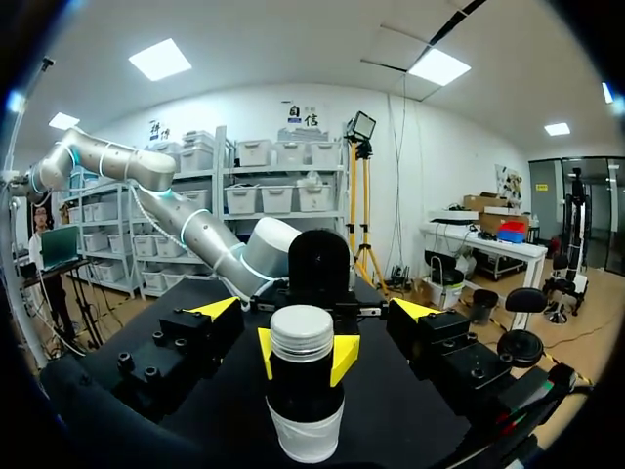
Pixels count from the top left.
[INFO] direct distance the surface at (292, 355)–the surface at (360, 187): 227.2 centimeters
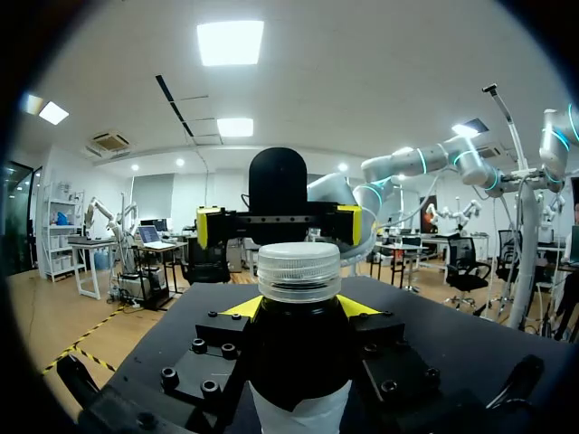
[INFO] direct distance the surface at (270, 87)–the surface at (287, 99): 31.6 centimeters
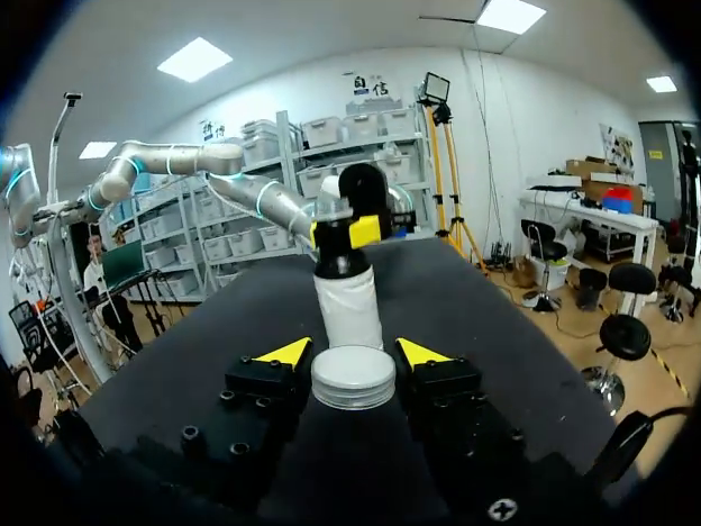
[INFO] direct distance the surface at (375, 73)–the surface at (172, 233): 286.0 centimeters
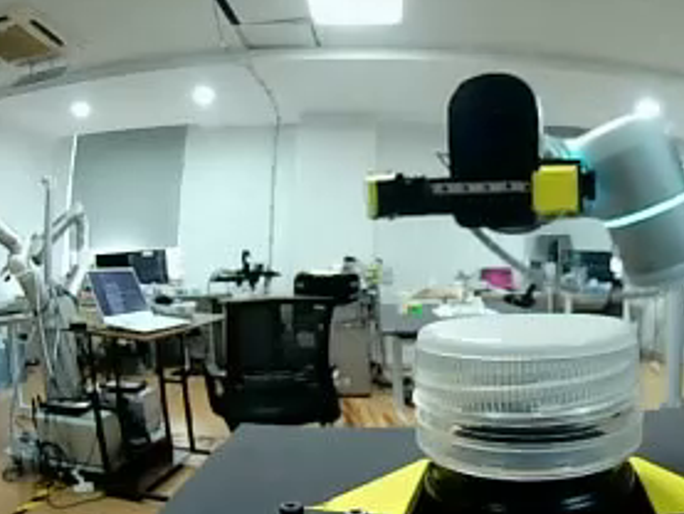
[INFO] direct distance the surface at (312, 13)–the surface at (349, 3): 26.5 centimeters
